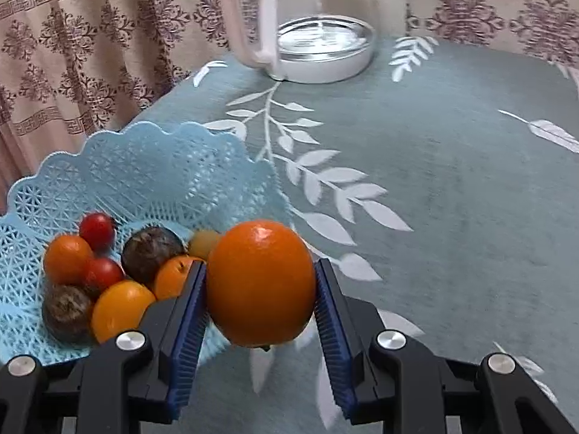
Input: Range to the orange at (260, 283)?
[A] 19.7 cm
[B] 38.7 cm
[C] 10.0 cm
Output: C
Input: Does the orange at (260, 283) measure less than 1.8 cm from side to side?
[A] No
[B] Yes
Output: A
